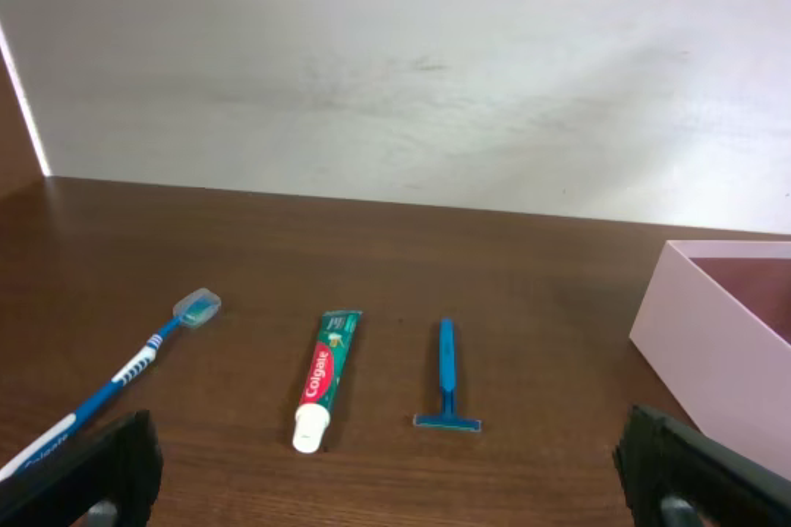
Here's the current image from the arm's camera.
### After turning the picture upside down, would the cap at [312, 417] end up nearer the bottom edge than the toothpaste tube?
no

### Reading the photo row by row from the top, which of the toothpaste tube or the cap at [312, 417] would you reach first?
the toothpaste tube

